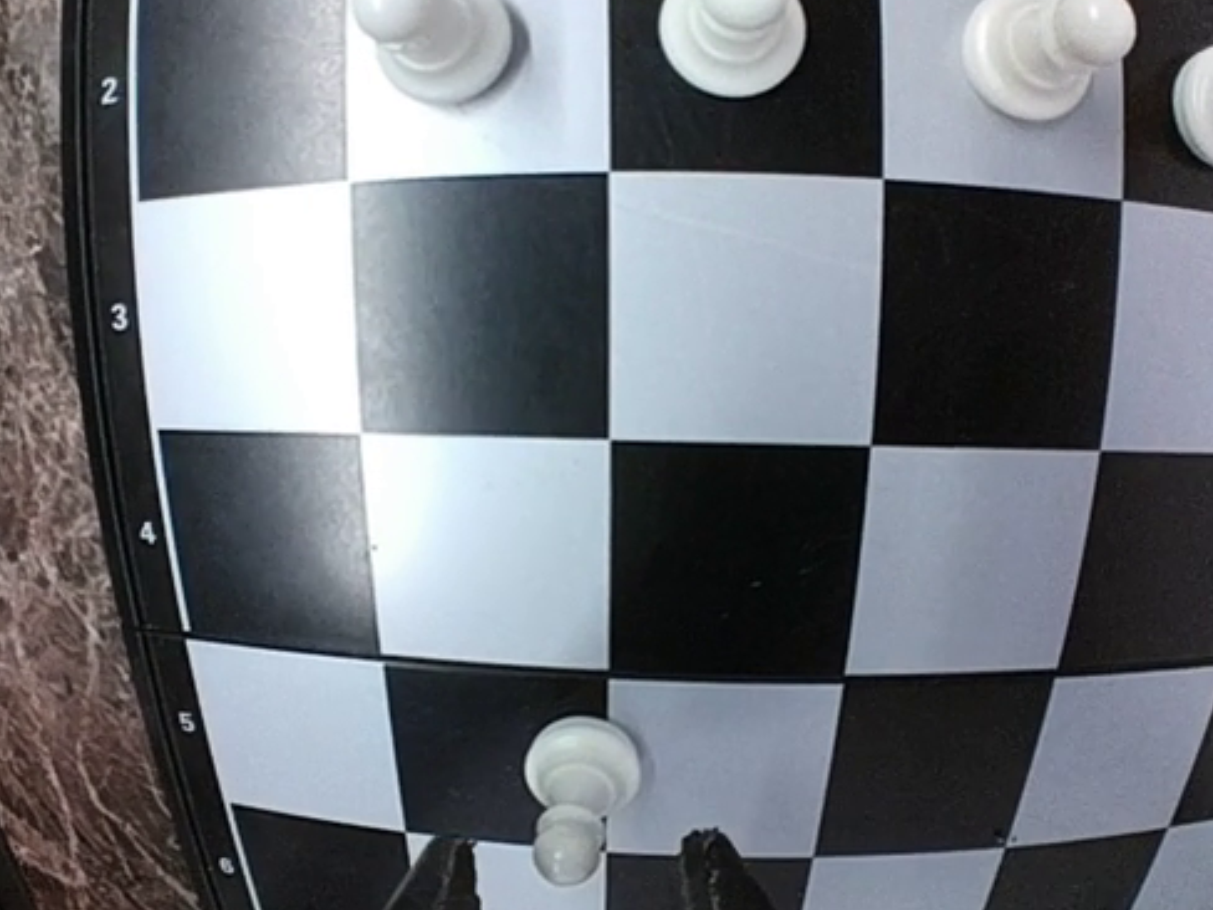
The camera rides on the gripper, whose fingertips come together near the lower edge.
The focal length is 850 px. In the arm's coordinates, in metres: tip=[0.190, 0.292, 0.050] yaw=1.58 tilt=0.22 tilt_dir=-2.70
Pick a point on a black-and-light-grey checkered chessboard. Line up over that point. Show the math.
Black-and-light-grey checkered chessboard: pixel (876, 438)
Going straight down, the gripper lands at: (577, 869)
Offset right in the picture ≈ 0.033 m
Offset up in the picture ≈ 0.049 m
Picture right, in the arm's axes = (cos(yaw), sin(yaw)) = (cos(1.58), sin(1.58)) = (-0.009, 1.000)
Picture up, in the arm's axes = (-sin(yaw), cos(yaw)) = (-1.000, -0.009)
Move = offset right * picture right + offset up * picture up = 0.033 * (-0.009, 1.000) + 0.049 * (-1.000, -0.009) = (-0.049, 0.033) m
Target = tip + move = (0.190, 0.292) + (-0.049, 0.033) = (0.141, 0.325) m
Length of the move = sqrt((-0.049)^2 + 0.033^2) = 0.059 m
Lined up before the move (within 0.02 m)? 0.059 >= 0.02, so no
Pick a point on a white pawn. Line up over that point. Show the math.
White pawn: pixel (1035, 45)
Going straight down, the gripper lands at: (577, 869)
Offset right in the picture ≈ 0.048 m
Offset up in the picture ≈ 0.095 m
Picture right, in the arm's axes = (cos(yaw), sin(yaw)) = (cos(1.58), sin(1.58)) = (-0.009, 1.000)
Picture up, in the arm's axes = (-sin(yaw), cos(yaw)) = (-1.000, -0.009)
Move = offset right * picture right + offset up * picture up = 0.048 * (-0.009, 1.000) + 0.095 * (-1.000, -0.009) = (-0.095, 0.047) m
Target = tip + move = (0.190, 0.292) + (-0.095, 0.047) = (0.095, 0.339) m
Length of the move = sqrt((-0.095)^2 + 0.047^2) = 0.106 m
Lined up before the move (within 0.02 m)? 0.106 >= 0.02, so no
